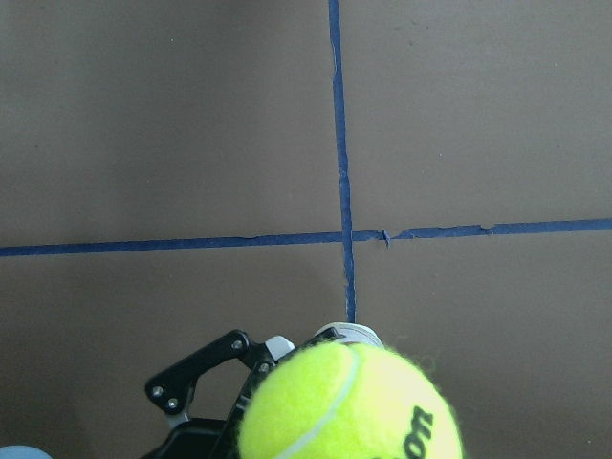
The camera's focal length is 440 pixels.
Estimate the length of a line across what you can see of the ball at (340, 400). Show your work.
Physical size ≈ 6.2 cm
Edges: (251, 400), (444, 400)
Size in the image = 444 − 251 = 193 px
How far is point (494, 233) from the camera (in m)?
0.41
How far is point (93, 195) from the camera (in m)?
0.46
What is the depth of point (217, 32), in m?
0.46
